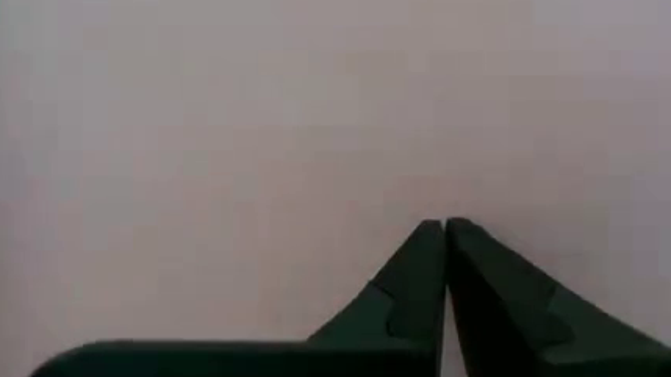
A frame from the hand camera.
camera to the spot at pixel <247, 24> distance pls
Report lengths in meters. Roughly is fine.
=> About 0.14 m from the camera.
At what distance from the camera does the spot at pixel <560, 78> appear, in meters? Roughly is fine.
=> I'd estimate 0.11 m.
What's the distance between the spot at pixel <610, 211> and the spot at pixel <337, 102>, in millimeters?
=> Somewhere around 68 mm.
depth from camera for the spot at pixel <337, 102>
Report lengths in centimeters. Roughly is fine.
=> Estimated at 13 cm.
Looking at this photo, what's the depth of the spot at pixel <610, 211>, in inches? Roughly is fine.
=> The spot at pixel <610, 211> sits about 4 in away.
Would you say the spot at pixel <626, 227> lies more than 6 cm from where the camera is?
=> yes
